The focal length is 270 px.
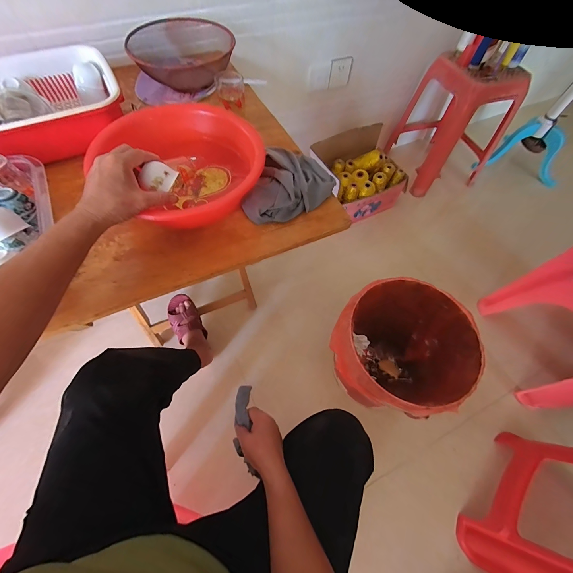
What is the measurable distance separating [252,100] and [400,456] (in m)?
1.031

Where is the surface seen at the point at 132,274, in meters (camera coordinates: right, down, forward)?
(-0.236, -0.018, 0.410)

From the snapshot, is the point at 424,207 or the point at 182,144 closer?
the point at 182,144

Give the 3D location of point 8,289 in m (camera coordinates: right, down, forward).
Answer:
(-0.271, 0.003, 0.261)

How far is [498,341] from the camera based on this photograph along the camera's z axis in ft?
3.296

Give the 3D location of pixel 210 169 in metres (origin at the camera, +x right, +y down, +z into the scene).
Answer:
(-0.142, -0.218, 0.497)

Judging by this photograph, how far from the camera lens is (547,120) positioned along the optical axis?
118.7cm

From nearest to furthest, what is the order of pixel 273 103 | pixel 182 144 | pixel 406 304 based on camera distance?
pixel 182 144
pixel 406 304
pixel 273 103

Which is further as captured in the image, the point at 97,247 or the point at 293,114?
the point at 293,114

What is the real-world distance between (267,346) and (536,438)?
0.854m

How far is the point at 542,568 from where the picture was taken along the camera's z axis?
0.539 metres

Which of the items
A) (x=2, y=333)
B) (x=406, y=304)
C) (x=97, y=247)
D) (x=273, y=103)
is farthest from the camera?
(x=273, y=103)

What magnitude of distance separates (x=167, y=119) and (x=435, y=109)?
1.412 meters

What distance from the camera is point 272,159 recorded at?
49.1 centimetres

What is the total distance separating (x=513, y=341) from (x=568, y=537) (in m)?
0.532

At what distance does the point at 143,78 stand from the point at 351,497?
100.0 cm

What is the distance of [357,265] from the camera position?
959mm

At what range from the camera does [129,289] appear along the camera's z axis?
0.398 metres

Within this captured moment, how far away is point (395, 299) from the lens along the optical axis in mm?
755

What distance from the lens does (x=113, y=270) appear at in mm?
413

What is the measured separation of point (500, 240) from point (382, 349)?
100.5cm

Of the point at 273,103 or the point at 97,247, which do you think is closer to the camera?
the point at 97,247

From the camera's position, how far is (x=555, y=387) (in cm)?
76.0
